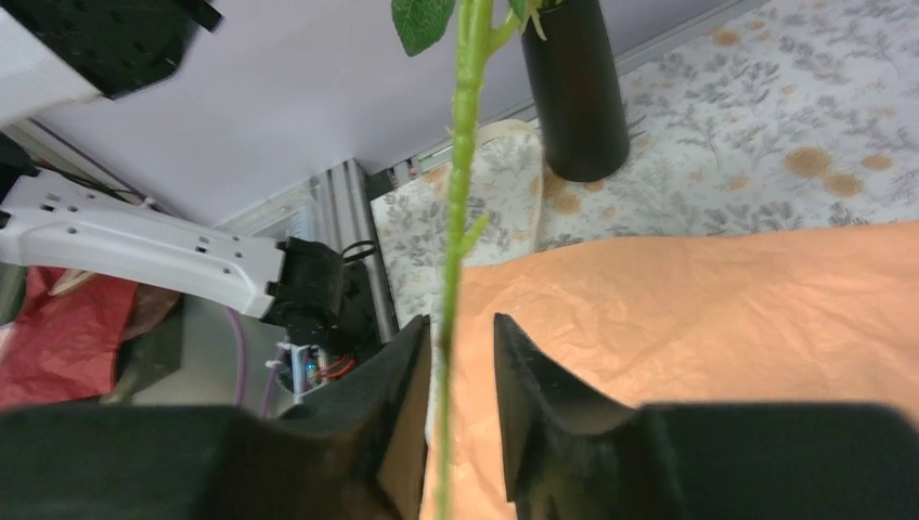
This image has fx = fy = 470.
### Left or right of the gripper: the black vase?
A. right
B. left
A

